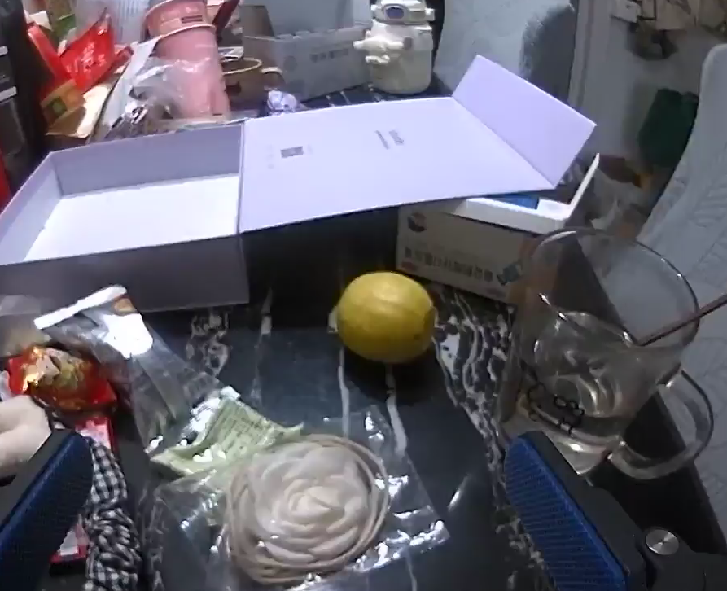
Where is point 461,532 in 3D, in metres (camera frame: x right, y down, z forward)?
(0.051, 0.117, 0.227)

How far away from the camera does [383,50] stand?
0.682m

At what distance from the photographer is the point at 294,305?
0.358 metres

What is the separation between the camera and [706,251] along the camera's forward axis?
0.484 metres

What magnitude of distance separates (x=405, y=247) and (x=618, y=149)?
2062mm

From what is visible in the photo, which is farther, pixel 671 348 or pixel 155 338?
pixel 155 338

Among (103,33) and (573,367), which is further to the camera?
(103,33)

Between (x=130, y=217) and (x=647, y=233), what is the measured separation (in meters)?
0.614

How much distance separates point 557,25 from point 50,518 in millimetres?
662

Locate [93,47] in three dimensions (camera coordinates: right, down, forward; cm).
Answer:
(-35.8, -34.0, 54.8)

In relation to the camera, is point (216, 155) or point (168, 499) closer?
point (168, 499)

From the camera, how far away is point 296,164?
1.268 ft

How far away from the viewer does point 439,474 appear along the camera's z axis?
255 millimetres

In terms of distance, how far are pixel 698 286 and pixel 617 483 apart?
36.1 cm

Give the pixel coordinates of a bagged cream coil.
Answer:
(306, 512)

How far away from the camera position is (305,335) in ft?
1.097

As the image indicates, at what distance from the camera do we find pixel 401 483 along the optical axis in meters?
0.249

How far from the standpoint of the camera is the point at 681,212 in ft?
1.718
